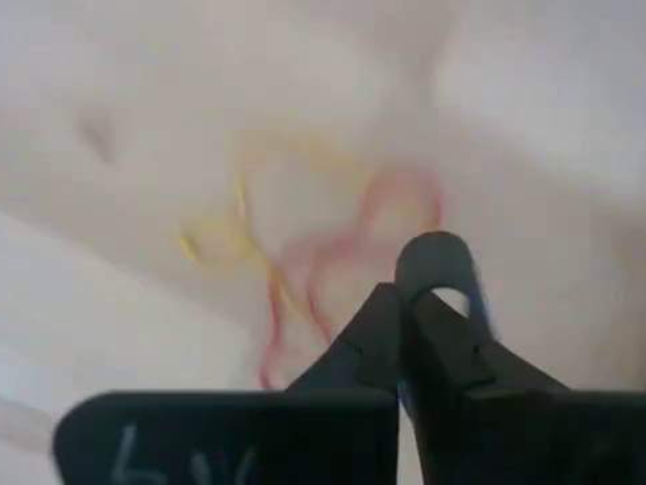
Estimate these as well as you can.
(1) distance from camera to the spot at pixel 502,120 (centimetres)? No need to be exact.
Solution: 19 centimetres
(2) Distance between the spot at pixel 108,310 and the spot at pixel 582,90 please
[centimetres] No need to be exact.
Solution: 24 centimetres
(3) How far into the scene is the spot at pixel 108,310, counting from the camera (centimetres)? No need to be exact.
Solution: 22 centimetres
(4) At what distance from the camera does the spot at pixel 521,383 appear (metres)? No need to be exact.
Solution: 0.06 metres
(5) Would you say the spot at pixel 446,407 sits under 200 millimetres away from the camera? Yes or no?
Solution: yes
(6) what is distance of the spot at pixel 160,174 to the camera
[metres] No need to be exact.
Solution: 0.20 metres
